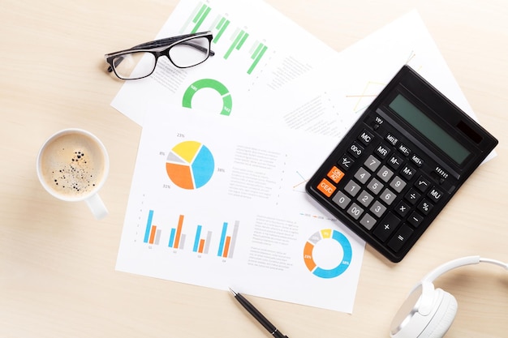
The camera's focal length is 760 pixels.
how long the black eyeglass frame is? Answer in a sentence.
The maximum extent of the black eyeglass frame is roughly 13.4 cm.
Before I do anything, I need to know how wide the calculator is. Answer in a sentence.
The breadth of the calculator is about 14.9 cm.
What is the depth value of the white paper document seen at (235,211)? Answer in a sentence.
Looking through the camera, the white paper document seen at (235,211) is about 95.0 cm away.
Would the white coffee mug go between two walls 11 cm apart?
Yes.
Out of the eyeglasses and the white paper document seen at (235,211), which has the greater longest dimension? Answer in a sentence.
Taking the eyeglasses and the white paper document seen at (235,211) at their real sizes, the bigger is the white paper document.
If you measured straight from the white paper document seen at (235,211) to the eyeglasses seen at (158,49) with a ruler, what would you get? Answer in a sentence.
The vector from the white paper document seen at (235,211) to the eyeglasses seen at (158,49) has a length of 22.3 cm.
